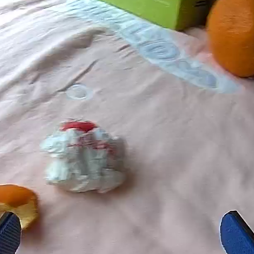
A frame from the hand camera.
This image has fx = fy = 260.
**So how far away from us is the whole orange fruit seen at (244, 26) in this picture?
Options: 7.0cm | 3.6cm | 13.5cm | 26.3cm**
26.3cm

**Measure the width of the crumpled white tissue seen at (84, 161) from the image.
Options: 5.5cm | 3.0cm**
5.5cm

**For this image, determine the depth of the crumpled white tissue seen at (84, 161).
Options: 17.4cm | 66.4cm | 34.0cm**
17.4cm

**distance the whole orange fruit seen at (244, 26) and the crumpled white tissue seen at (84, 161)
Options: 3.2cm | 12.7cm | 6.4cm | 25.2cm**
25.2cm

